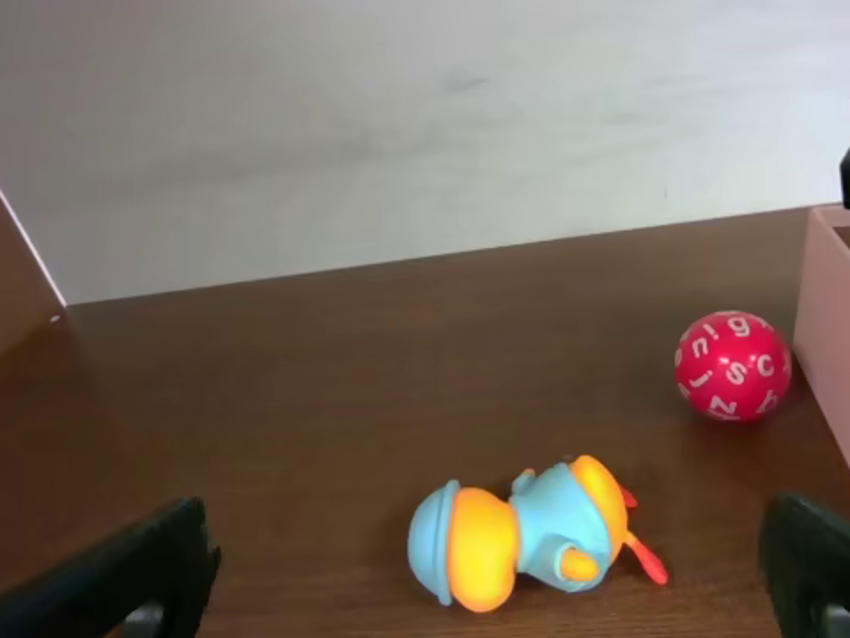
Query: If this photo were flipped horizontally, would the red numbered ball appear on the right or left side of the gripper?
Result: left
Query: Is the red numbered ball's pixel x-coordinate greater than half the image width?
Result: yes
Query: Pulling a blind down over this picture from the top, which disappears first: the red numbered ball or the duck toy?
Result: the red numbered ball
